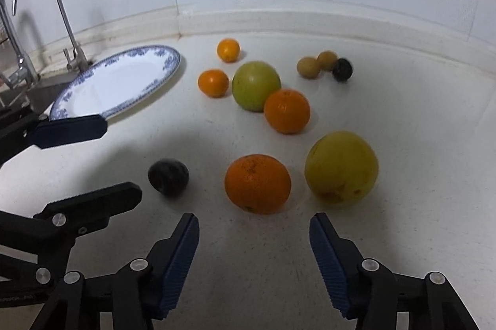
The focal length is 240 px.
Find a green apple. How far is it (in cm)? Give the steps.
Location: (255, 81)
Opposite edges: (239, 104), (269, 65)
Size in the image = √((269 - 239)² + (104 - 65)²) = 49 px
Physical size ≈ 4.7 cm
Distance from the camera = focal length · physical size / size in the image = 240 · 4.7 / 49 = 23.0 cm
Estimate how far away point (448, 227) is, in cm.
13.6
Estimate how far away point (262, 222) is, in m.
0.16
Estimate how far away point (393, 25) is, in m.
0.33
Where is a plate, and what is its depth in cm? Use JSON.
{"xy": [126, 77], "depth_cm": 31.4}
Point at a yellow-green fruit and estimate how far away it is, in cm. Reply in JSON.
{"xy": [341, 164], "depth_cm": 13.4}
